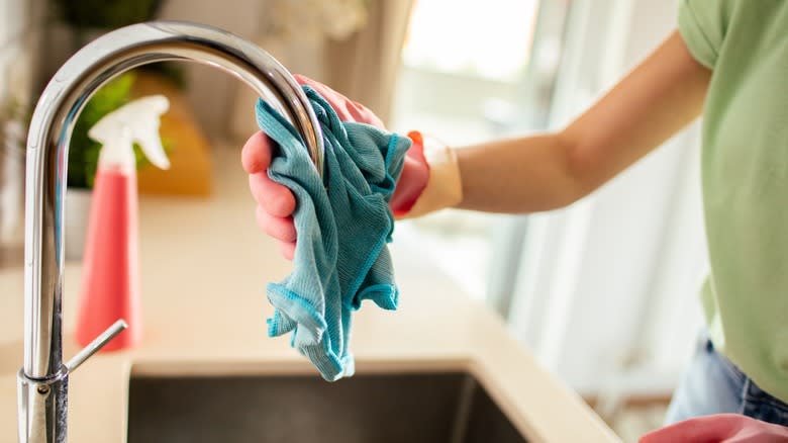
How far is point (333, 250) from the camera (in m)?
0.474
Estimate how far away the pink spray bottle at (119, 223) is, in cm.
80.0
